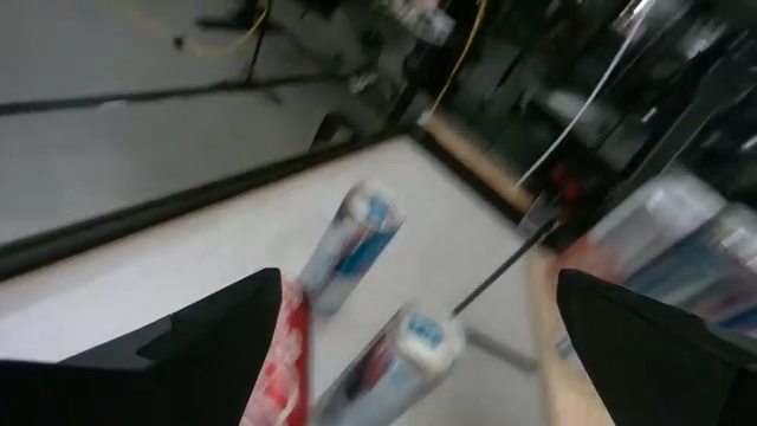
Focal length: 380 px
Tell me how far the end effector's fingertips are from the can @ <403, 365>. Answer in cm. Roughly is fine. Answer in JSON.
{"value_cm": 14}
